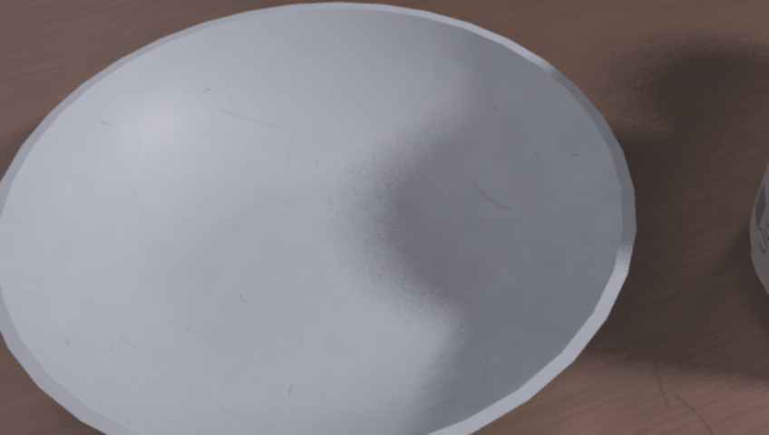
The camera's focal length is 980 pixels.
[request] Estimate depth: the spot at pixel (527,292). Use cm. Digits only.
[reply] 24.3
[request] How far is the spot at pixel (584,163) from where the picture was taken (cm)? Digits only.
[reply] 25.0
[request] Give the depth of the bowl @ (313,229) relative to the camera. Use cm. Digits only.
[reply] 27.0
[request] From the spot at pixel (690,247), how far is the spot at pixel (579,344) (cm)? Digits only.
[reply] 8.0
